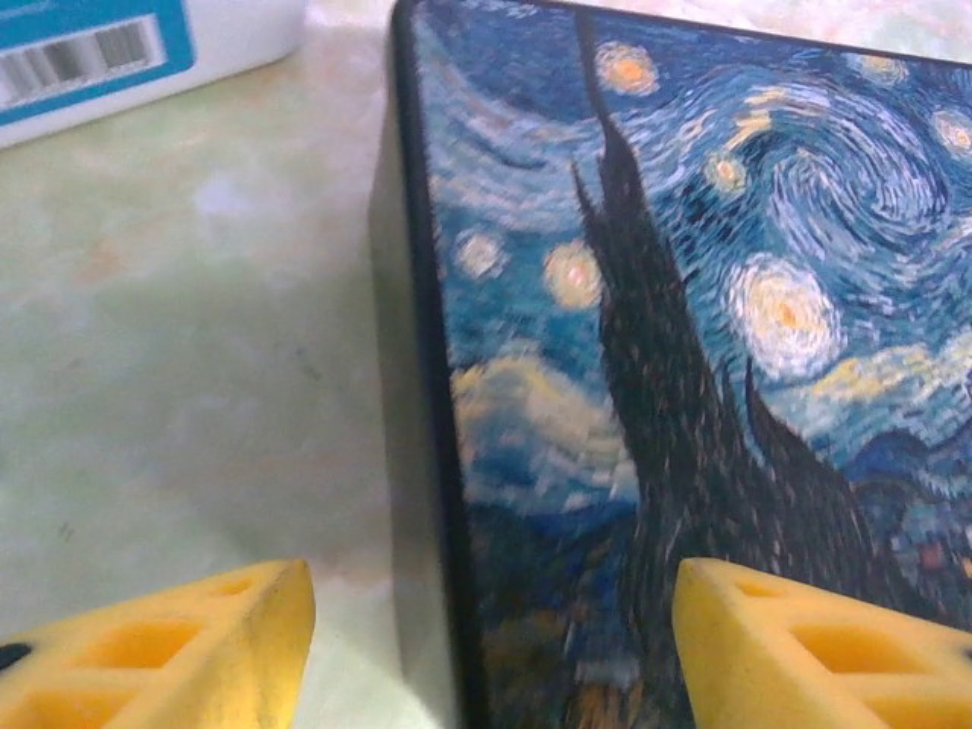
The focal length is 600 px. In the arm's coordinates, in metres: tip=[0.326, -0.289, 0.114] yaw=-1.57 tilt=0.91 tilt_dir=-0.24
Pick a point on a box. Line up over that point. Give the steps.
Box: at (684, 304)
Spot straight below the gripper: (475, 554)
Error right in the picture ≈ 0.046 m
Error up in the picture ≈ 0.054 m
Picture right, in the arm's axes = (cos(yaw), sin(yaw)) = (cos(-1.57), sin(-1.57)) = (0.001, -1.000)
Picture up, in the arm's axes = (-sin(yaw), cos(yaw)) = (1.000, 0.001)
Move = error right * picture right + error up * picture up = 0.046 * (0.001, -1.000) + 0.054 * (1.000, 0.001) = (0.054, -0.046) m
Goal = tip + move = (0.326, -0.289) + (0.054, -0.046) = (0.380, -0.335) m
Length of the move = sqrt(0.054^2 + (-0.046)^2) = 0.071 m
Already lined up (within 0.02 m)? 0.071 >= 0.02, so no
